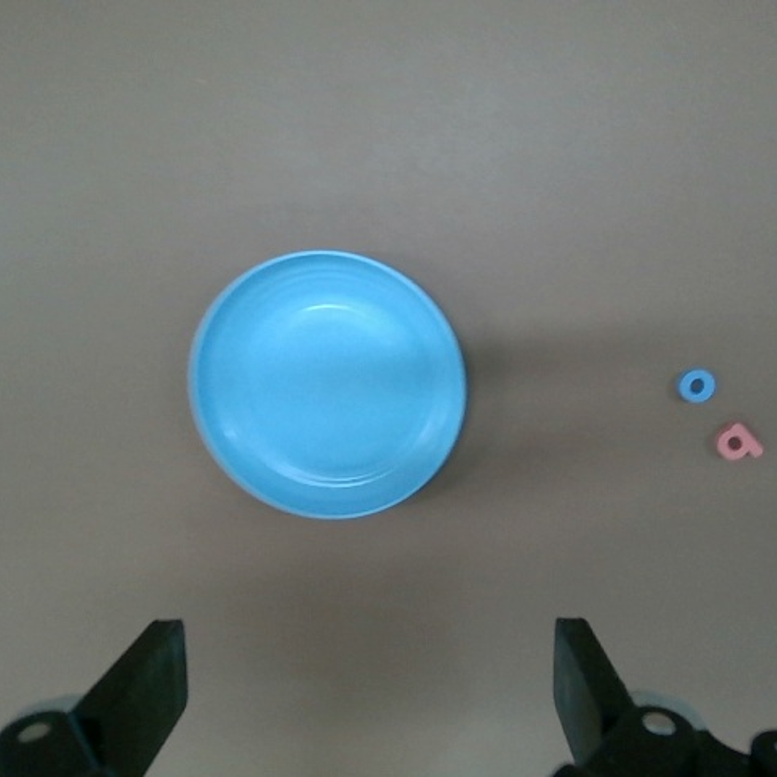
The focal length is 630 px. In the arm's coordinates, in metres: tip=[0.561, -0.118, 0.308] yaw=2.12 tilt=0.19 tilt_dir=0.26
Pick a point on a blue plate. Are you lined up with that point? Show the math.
Blue plate: pixel (329, 384)
Spot straight below the gripper: (419, 369)
Gap right in the image ≈ -0.067 m
Gap up in the image ≈ -0.012 m
Image right, in the arm's axes = (cos(yaw), sin(yaw)) = (cos(2.12), sin(2.12)) = (-0.522, 0.853)
Image up, in the arm's axes = (-sin(yaw), cos(yaw)) = (-0.853, -0.522)
Move = gap right × image right + gap up × image up = -0.067 × (-0.522, 0.853) + (-0.012) × (-0.853, -0.522) = (0.045, -0.051) m
Target = tip + move = (0.561, -0.118) + (0.045, -0.051) = (0.606, -0.169) m
Distance to move = √(0.045² + (-0.051)²) = 0.068 m
Lined up (within 0.02 m)? 0.068 ≥ 0.02, so no
